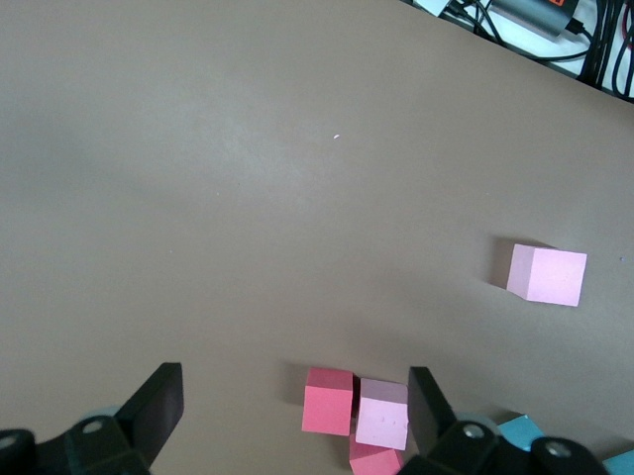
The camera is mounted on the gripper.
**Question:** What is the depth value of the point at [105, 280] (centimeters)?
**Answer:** 55.7 cm

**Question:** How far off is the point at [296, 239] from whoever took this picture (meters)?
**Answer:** 0.530 m

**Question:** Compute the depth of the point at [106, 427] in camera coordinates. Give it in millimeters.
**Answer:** 105 mm

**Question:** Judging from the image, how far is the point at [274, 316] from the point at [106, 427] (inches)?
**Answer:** 17.2 in

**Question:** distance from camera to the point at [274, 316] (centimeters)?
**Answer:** 53.9 cm

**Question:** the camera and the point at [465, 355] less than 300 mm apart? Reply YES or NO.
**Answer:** NO

